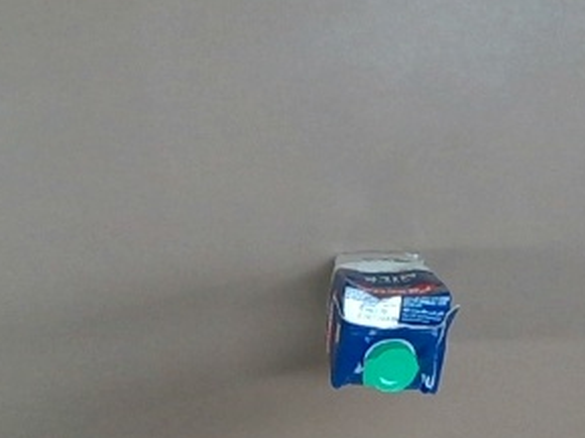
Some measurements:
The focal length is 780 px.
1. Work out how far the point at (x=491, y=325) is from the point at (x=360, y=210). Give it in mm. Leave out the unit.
152
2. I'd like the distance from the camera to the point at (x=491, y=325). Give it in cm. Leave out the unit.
66.5
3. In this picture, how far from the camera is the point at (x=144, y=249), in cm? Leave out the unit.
68.5
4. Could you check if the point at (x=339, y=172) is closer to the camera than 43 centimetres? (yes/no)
no
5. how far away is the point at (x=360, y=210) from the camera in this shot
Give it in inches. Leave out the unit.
26.1
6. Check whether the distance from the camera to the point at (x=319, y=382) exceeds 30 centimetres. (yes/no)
yes
